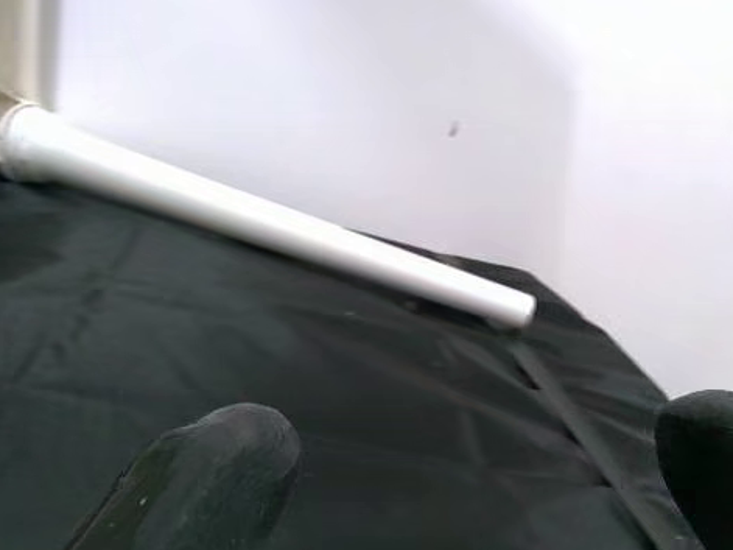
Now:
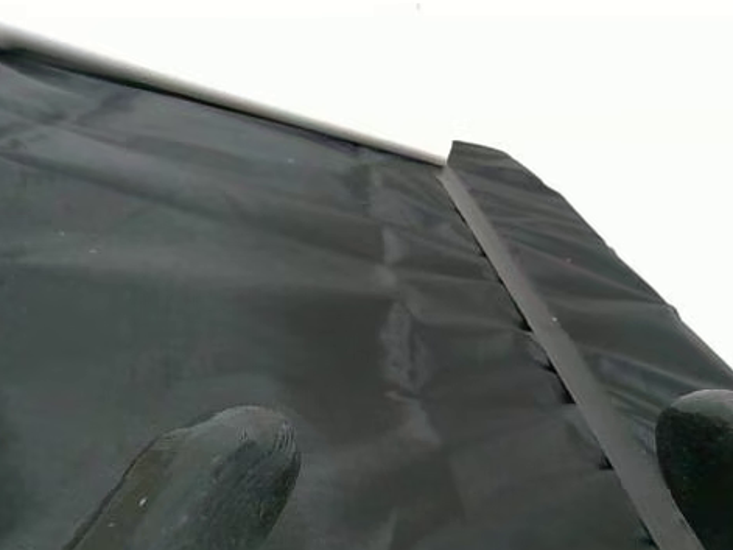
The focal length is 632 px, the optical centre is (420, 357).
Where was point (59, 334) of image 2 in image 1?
out of view
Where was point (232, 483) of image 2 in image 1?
on the gripper
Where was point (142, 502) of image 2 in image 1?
on the gripper
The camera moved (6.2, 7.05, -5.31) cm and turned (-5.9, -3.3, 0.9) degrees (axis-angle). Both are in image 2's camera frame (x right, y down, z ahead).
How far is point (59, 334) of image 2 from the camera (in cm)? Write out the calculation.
Same point in image 1: out of view, so can't triangulate
Depth by eye ≈ 21.6 cm
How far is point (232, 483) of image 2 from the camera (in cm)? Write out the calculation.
Same point in image 1: it moves with the camera, so can't triangulate
Depth by eye ≈ 7.7 cm
